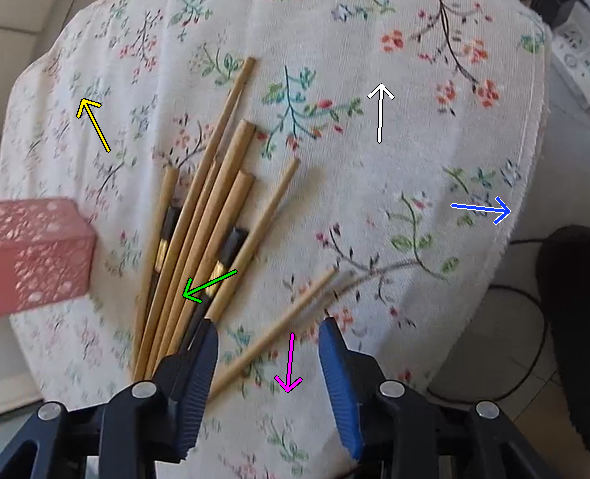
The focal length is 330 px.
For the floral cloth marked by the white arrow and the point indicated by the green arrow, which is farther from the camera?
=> the point indicated by the green arrow
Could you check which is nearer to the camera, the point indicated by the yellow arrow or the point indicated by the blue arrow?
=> the point indicated by the blue arrow
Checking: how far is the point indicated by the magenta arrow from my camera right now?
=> approximately 156 mm
